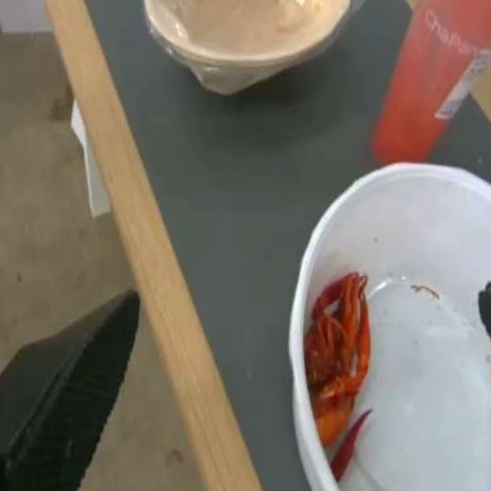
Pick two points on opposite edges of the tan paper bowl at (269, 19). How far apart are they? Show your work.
Real size ~ 18.7 cm
Edges: (146, 19), (345, 19)
Size in pixels = 345 - 146 = 199 px
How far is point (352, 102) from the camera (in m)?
0.47
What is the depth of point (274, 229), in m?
0.38
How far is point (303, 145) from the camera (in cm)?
42.6
